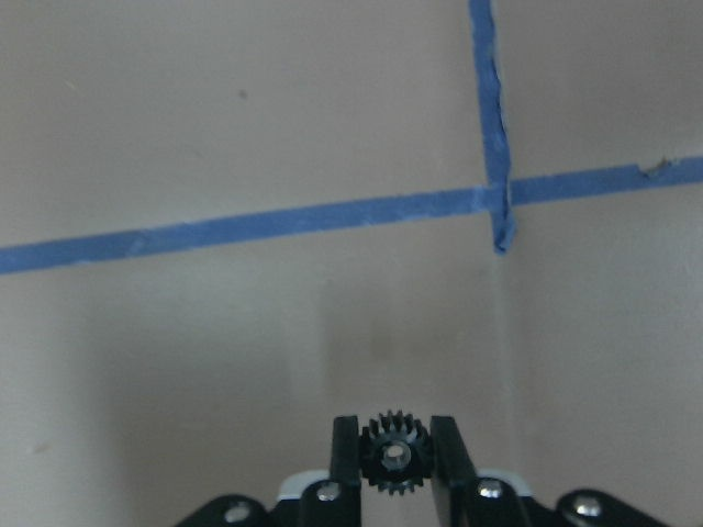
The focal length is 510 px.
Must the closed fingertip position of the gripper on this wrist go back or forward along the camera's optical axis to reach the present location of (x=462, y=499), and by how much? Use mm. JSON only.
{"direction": "back", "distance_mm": 51}

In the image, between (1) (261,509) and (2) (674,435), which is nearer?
(1) (261,509)

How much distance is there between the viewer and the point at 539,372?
0.663 ft

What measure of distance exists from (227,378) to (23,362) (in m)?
0.078

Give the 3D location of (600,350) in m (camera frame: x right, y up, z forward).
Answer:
(0.098, -0.034, 0.202)

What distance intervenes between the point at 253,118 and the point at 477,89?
8.5cm

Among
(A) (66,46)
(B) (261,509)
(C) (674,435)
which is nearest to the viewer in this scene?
(B) (261,509)

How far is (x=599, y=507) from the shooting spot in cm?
10.4

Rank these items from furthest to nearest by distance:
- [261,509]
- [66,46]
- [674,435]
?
[674,435] → [66,46] → [261,509]

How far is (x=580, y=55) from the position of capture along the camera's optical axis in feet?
0.630

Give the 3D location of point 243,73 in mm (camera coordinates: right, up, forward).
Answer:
(-41, 71, 189)

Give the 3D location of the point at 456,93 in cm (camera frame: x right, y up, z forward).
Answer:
(3.8, 6.5, 19.2)

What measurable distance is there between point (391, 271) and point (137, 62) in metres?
0.122

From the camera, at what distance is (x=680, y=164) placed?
0.647ft

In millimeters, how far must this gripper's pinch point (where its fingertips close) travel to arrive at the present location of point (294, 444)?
56

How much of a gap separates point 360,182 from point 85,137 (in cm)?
10.4

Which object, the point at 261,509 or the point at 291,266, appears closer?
the point at 261,509

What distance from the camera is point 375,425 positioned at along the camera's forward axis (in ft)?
0.492

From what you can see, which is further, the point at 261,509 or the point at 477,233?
the point at 477,233

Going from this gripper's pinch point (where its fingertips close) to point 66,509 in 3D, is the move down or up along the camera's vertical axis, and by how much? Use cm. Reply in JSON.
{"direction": "down", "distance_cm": 4.0}

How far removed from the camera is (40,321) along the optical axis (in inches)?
7.64

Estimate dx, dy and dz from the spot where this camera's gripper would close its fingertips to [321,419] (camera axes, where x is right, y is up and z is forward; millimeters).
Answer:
(-26, -4, 41)

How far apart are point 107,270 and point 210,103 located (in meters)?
0.074

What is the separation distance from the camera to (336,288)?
197 mm

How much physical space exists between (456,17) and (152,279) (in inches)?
5.94

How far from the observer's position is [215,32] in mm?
187

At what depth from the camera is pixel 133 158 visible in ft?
0.624
